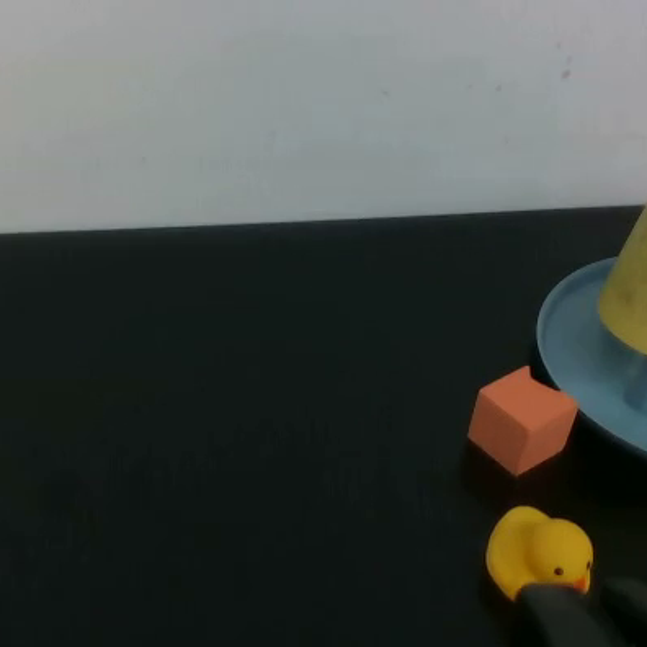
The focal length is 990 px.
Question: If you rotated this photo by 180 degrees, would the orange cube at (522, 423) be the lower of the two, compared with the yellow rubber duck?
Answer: yes

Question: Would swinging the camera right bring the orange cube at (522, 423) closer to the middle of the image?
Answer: yes

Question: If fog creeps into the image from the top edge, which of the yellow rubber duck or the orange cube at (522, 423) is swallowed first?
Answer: the orange cube

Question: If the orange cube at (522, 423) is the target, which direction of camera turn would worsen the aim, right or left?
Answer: left

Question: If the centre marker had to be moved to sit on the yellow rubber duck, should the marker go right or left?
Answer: right

